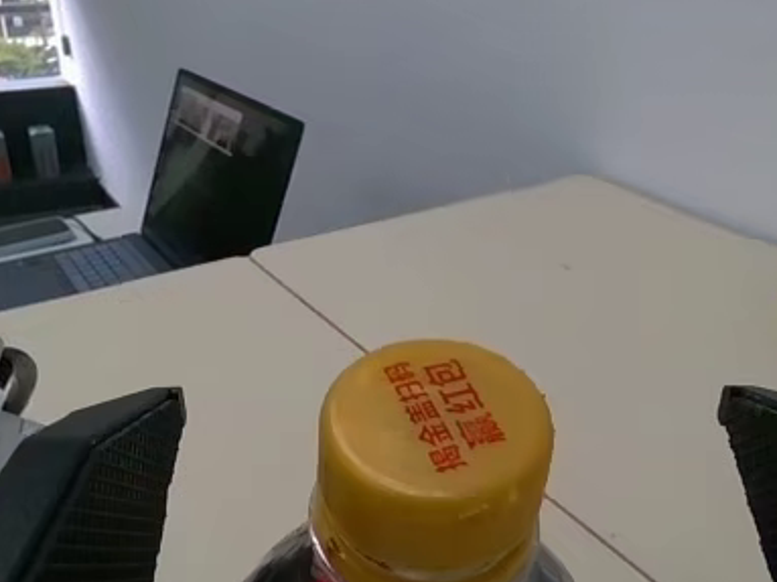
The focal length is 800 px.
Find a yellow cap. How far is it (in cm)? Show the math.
Location: (433, 428)
Endpoints: (319, 467), (541, 489)
Apparent span = √((541 - 319)² + (489 - 467)²) = 223 px
True span ≈ 2.4 cm
Depth = focal length × true span / apparent span = 800 × 2.4 / 223 = 8.6 cm
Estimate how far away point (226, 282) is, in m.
0.63
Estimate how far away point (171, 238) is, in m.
1.01
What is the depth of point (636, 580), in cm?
35.0
